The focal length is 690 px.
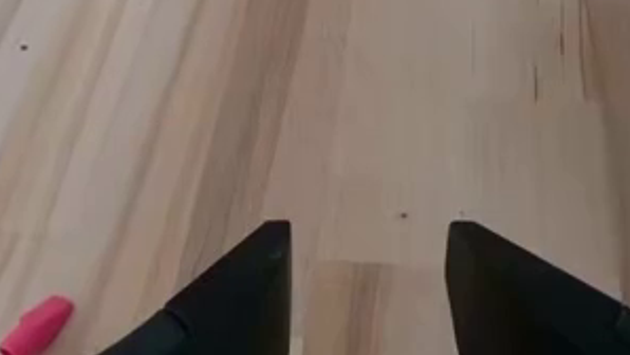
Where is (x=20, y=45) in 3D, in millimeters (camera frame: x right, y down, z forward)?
(-135, -60, 309)

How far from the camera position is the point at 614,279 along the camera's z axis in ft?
0.666

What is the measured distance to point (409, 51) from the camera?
265mm

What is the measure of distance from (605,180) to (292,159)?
0.106 m

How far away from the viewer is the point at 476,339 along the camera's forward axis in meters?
0.093

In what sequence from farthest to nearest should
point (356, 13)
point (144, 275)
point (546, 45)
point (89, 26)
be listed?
point (89, 26), point (356, 13), point (546, 45), point (144, 275)

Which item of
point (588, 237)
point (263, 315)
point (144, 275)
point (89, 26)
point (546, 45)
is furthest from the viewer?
point (89, 26)

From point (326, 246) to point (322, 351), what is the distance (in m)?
0.035

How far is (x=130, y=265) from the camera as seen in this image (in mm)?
237

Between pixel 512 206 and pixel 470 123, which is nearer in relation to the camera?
pixel 512 206

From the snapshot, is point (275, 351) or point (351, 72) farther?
point (351, 72)

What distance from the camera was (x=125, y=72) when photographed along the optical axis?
28.7 centimetres

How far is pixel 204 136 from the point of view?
261mm

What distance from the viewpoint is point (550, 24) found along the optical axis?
0.259 m

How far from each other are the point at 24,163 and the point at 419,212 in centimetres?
15.6

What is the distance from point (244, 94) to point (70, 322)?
104mm

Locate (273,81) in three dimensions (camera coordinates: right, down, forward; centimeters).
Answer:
(-1.6, -3.8, 26.9)

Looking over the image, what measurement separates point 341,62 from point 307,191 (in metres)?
0.059

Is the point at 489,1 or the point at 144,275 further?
the point at 489,1

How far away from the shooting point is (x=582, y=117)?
235mm

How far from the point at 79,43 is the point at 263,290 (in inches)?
10.01

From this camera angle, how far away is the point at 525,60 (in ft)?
0.828

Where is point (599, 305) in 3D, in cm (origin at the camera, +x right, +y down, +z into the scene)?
(3.2, 1.4, 7.7)
